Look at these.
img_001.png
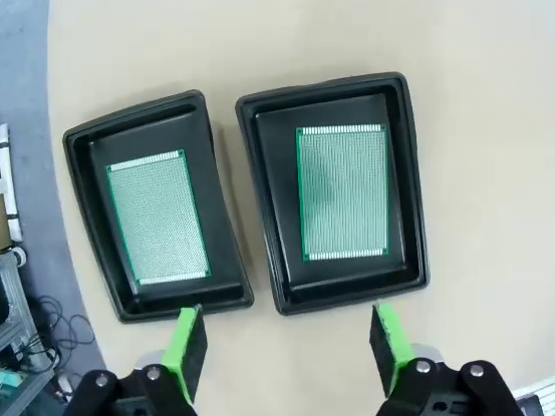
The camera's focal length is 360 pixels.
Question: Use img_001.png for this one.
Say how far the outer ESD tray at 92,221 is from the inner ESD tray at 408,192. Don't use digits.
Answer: Twenty-eight centimetres

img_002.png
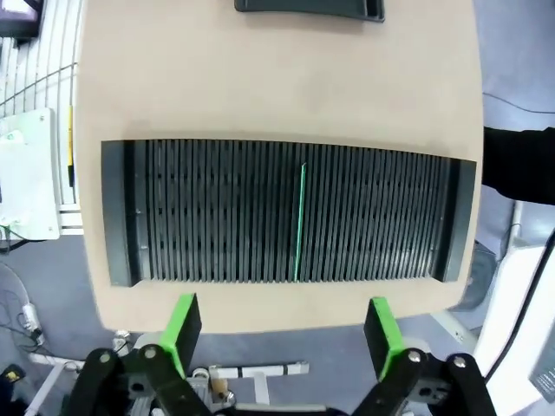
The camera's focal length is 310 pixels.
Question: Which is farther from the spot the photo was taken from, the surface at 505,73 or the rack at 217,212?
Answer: The surface at 505,73

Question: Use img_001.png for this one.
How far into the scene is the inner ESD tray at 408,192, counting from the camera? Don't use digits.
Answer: Twenty-nine centimetres

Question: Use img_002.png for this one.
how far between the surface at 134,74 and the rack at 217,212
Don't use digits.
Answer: Twenty-one centimetres

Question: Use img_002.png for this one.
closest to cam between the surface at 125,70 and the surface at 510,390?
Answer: The surface at 125,70

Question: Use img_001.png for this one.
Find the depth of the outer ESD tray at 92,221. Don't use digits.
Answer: Thirty centimetres

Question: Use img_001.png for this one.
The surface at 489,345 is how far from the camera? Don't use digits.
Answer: Thirty-five centimetres

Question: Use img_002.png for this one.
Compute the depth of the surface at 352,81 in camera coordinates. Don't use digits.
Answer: Thirty-seven centimetres

